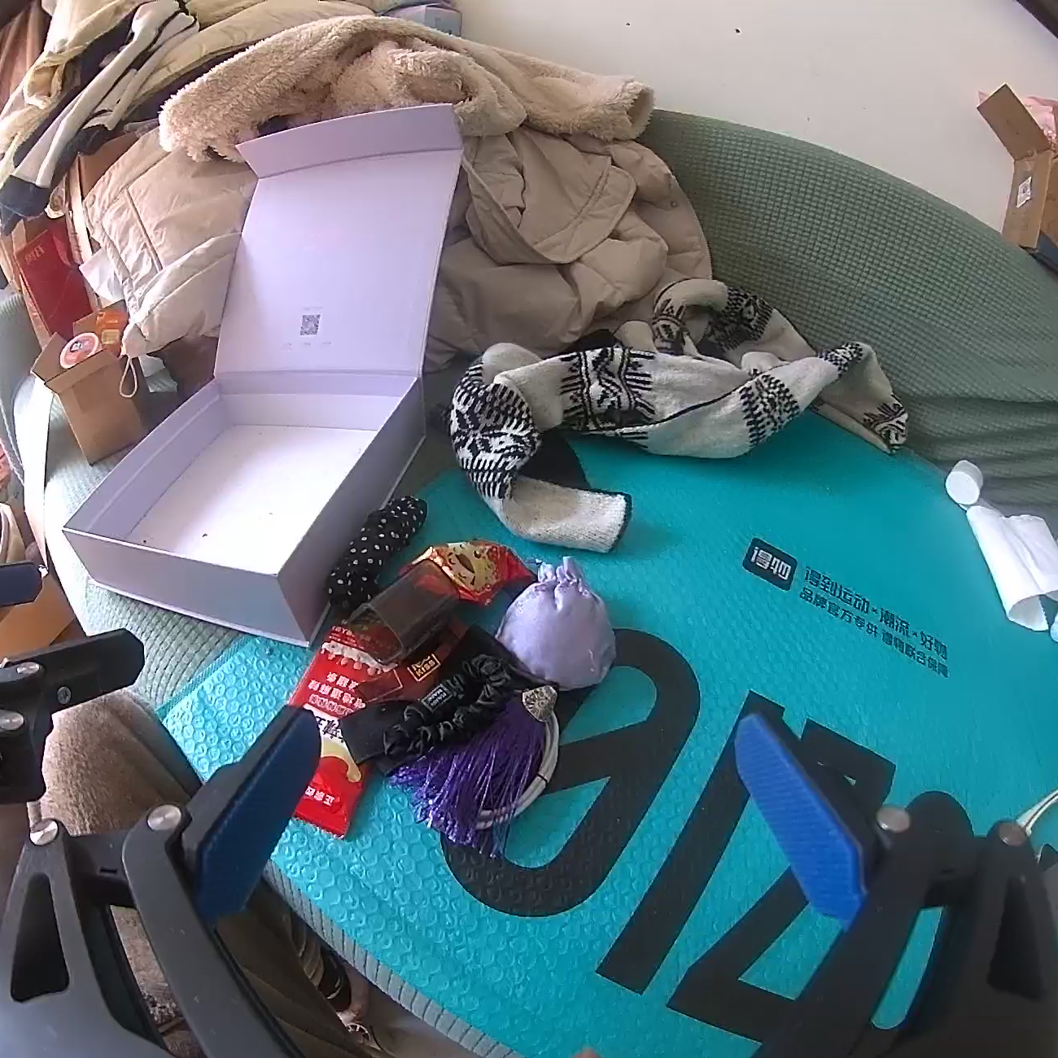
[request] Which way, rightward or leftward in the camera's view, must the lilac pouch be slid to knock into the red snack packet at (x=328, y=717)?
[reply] leftward
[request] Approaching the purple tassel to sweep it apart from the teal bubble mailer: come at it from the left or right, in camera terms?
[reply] right
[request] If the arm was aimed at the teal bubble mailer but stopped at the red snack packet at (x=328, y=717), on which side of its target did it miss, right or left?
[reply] left
